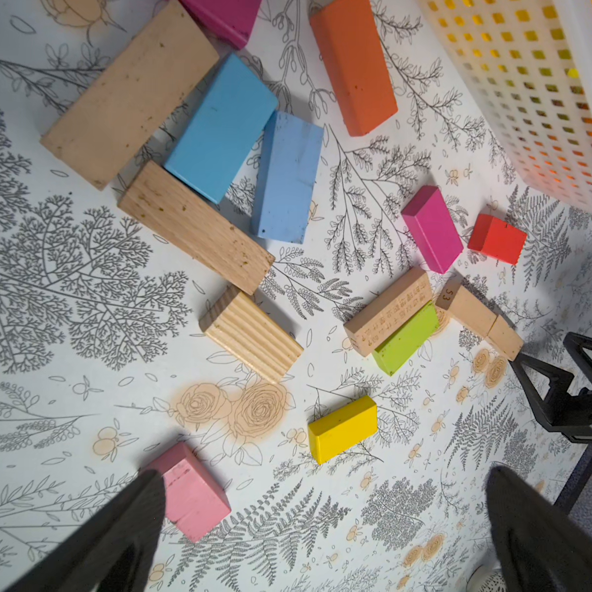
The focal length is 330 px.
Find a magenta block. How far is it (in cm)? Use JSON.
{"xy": [232, 29], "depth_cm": 14.4}
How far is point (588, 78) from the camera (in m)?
0.135
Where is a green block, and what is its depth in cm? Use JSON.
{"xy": [406, 340], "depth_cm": 26.3}
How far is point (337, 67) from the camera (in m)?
0.175
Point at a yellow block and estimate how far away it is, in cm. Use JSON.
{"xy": [351, 424], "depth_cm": 26.0}
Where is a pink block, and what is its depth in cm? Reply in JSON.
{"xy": [426, 214], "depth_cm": 23.5}
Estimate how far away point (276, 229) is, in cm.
18.1
